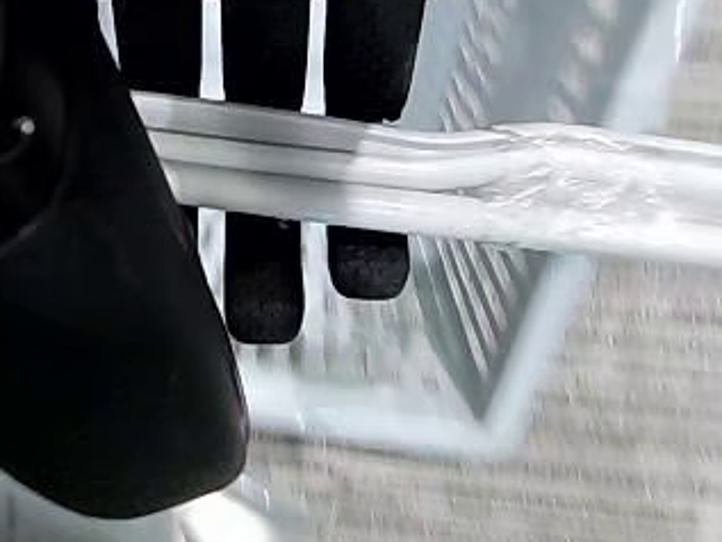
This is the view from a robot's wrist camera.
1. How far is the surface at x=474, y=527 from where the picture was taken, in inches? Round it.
Estimated at 24 inches.
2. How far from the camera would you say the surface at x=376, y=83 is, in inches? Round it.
Around 4 inches.
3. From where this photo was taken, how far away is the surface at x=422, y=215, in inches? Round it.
4 inches, roughly.
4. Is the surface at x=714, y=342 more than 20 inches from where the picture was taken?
yes
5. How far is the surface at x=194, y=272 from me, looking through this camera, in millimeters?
I'd estimate 68 millimeters.
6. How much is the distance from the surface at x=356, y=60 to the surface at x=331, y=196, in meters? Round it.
That's roughly 0.02 meters.
